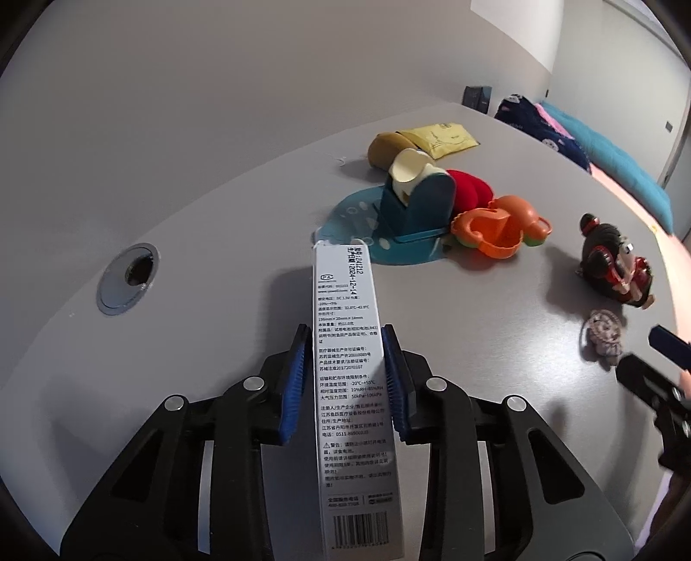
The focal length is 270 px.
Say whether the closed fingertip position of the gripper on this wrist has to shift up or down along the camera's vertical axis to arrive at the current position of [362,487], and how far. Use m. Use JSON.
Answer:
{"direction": "down", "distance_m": 0.034}

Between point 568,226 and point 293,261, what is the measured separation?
26.6 cm

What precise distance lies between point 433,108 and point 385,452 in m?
0.48

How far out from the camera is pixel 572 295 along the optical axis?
15.0 cm

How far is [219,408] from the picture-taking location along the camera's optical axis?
0.208ft

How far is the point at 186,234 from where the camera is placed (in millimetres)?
175

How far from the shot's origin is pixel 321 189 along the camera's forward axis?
207mm

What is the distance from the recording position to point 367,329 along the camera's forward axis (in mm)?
106

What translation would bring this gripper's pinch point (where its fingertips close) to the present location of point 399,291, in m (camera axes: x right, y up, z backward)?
(0.029, 0.026, -0.019)

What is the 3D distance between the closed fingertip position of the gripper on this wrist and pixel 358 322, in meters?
0.03

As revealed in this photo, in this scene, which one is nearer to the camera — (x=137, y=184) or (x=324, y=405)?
(x=324, y=405)

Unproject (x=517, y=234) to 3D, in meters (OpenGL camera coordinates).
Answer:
(0.117, 0.029, -0.157)

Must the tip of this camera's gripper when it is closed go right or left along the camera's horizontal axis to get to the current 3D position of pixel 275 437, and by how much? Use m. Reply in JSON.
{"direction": "left", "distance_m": 0.020}

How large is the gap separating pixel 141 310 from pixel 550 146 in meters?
0.77

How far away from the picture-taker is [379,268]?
0.16m

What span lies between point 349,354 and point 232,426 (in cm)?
5.2

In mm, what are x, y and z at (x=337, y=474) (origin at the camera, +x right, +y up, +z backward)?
(-3, -65, -69)

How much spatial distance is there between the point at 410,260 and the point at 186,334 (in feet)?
0.46

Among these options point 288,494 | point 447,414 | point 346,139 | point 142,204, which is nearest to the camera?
point 447,414

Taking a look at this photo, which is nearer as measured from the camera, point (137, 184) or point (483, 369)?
point (483, 369)

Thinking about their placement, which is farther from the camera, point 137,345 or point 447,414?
point 137,345

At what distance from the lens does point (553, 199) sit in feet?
0.75

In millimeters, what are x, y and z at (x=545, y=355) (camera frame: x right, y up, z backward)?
(119, -48, -123)

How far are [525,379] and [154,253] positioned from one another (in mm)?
260

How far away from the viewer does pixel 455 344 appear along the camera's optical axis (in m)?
0.13

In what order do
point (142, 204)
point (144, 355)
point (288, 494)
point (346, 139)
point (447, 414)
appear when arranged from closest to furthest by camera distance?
point (447, 414), point (288, 494), point (144, 355), point (142, 204), point (346, 139)

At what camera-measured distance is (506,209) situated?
163 millimetres
